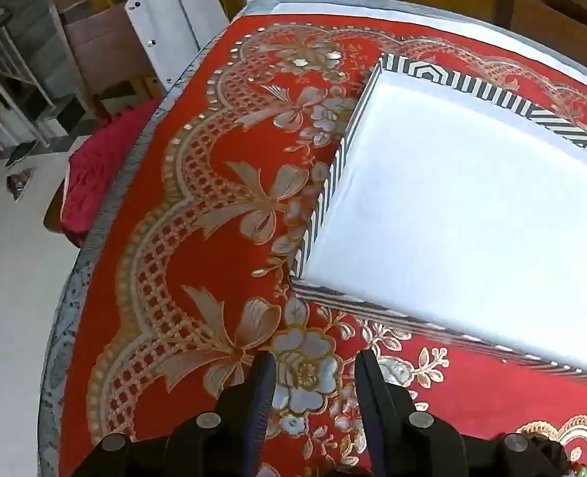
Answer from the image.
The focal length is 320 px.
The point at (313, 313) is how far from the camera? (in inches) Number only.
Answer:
7.4
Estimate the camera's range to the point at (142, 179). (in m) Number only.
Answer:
0.253
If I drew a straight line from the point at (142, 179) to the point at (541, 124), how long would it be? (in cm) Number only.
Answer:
36.7
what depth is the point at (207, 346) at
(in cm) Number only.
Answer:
18.4
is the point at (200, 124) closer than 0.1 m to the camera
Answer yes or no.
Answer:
no
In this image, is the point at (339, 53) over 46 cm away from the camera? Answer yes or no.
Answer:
no
